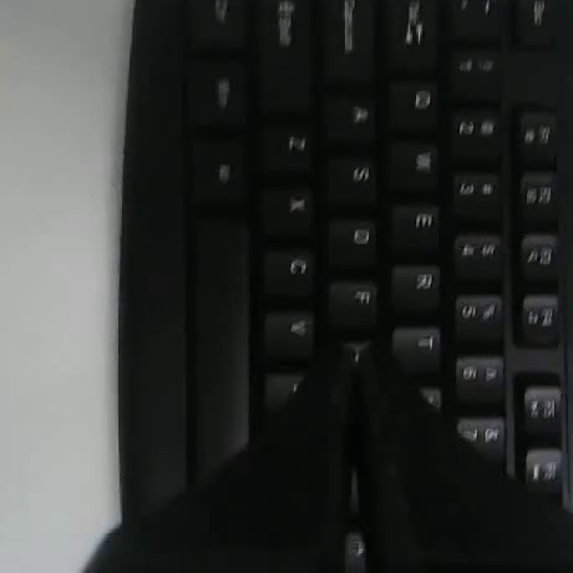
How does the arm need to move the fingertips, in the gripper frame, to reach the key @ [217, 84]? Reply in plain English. 1.5 inches to the left, 2.2 inches up and 3.4 inches forward in the hand's frame.
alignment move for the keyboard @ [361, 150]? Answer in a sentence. Slide 0.1 inches to the right and 1.5 inches up.
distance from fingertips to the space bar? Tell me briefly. Looks like 2.8 inches.
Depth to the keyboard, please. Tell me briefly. 7.2 inches, roughly.
